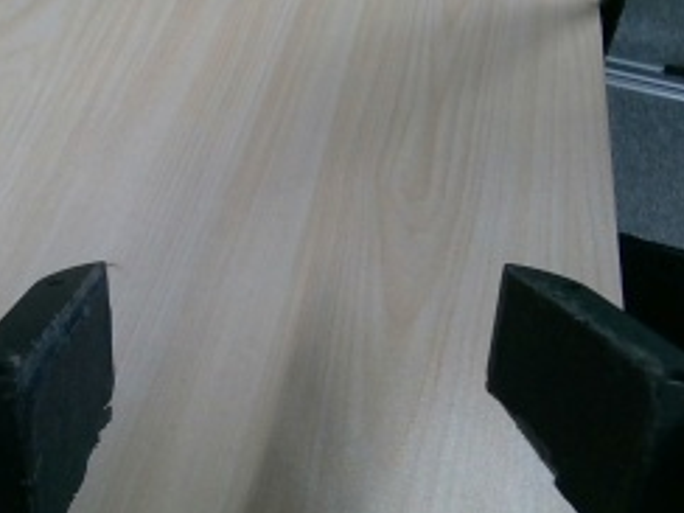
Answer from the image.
What's the z-distance of the point at [267, 447] from the camera (centimeters)? Reply in plain English. -> About 16.5 centimeters.
How far does the point at [399, 315] lie from the point of view of this shot (centimeters)? Reply in plain English. -> Close to 19.5 centimeters.
From this vantage point, how far off is the point at [82, 250] (centimeters)? Reply in plain English. -> Estimated at 18.8 centimeters.
